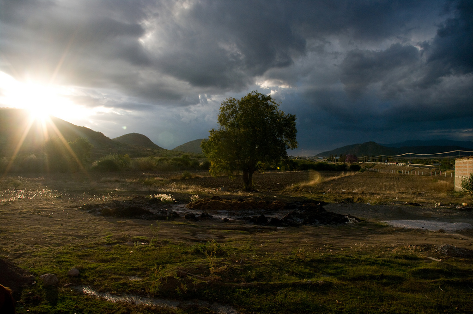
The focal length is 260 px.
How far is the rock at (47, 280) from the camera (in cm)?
449.6
